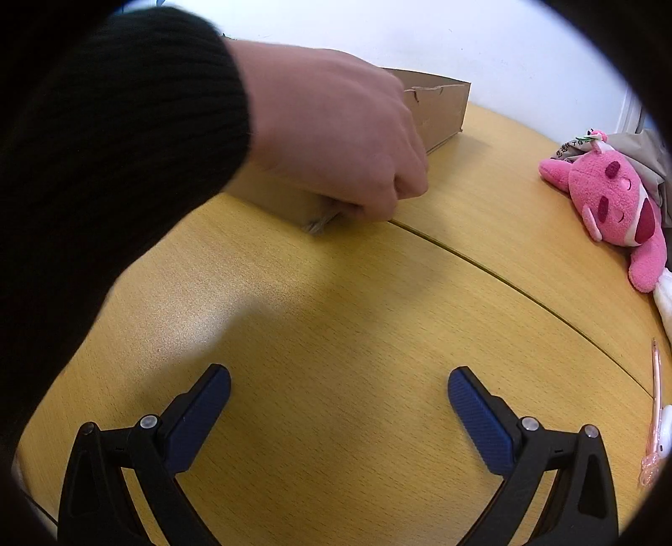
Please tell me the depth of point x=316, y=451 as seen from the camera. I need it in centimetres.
8.8
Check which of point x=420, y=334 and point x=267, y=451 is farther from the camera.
point x=420, y=334
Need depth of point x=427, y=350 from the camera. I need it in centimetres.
11.3
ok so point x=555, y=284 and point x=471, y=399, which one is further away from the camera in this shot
point x=555, y=284
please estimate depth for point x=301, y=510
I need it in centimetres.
7.2
